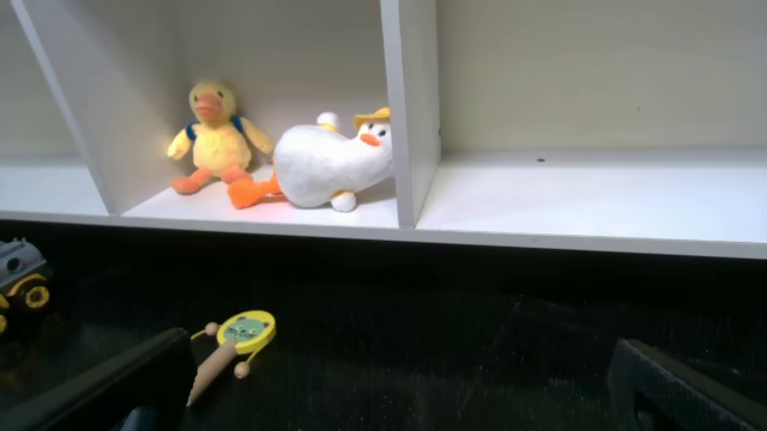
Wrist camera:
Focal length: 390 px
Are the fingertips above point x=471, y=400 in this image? Yes.
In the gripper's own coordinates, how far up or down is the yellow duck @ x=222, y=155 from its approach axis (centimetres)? It's 7.4 centimetres down.
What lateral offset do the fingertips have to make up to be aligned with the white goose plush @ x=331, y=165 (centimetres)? Should be 4.8 centimetres to the left.
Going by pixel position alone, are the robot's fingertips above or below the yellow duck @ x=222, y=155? In the shot, the robot's fingertips are below the yellow duck @ x=222, y=155.
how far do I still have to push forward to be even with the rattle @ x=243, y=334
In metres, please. The rattle @ x=243, y=334 is 0.174 metres ahead.
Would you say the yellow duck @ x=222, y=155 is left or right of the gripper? Left, no doubt.
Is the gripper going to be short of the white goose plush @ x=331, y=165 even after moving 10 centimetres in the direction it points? Yes.
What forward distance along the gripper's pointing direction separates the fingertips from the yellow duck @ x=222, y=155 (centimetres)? Roughly 35.3 centimetres.
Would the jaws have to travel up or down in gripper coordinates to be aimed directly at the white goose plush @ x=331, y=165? It's down in the gripper's frame.
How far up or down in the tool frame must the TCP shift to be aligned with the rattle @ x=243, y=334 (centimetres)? It's 17.4 centimetres down.
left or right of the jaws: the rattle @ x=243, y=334 I'd say left.
